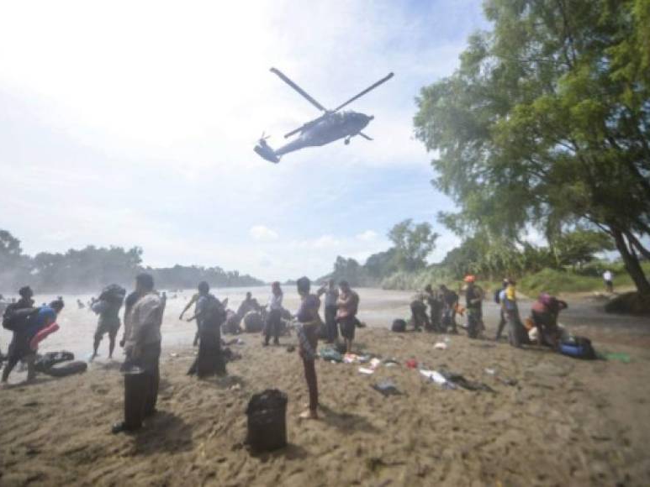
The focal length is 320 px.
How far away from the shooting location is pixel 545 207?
644 inches

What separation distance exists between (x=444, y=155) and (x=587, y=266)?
19612mm

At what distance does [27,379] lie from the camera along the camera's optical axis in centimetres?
773

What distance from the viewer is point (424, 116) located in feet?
59.4

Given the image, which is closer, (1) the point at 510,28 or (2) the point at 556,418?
(2) the point at 556,418

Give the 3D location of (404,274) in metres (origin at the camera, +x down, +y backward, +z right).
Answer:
(5.99, -61.35, 15.66)

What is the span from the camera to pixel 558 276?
24.6 metres

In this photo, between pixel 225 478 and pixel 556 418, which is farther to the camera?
pixel 556 418

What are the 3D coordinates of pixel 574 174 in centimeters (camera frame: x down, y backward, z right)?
(-313, -1401, 1133)

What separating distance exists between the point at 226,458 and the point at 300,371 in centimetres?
376

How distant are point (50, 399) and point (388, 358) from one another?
7184mm

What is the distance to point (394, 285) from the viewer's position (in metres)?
61.7

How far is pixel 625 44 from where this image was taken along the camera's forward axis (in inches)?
418

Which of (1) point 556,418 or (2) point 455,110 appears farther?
(2) point 455,110

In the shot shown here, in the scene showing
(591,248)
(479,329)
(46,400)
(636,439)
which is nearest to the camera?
(636,439)

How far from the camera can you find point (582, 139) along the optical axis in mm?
12087

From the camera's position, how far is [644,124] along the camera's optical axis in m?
13.0

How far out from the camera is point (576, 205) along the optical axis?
14.2m

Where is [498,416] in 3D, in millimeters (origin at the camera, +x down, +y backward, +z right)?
(2668, -4795, 2670)

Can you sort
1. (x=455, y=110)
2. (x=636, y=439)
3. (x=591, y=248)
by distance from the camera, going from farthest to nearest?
(x=591, y=248), (x=455, y=110), (x=636, y=439)

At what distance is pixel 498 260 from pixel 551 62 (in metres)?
19.6

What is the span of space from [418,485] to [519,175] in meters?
16.5

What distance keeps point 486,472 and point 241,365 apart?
6453 millimetres
